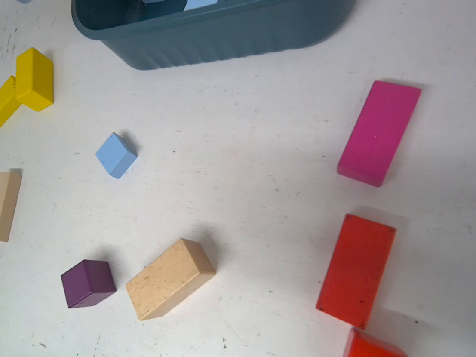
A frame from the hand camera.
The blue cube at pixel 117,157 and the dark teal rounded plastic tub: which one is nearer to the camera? The dark teal rounded plastic tub
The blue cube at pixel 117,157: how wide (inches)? 1.3 inches
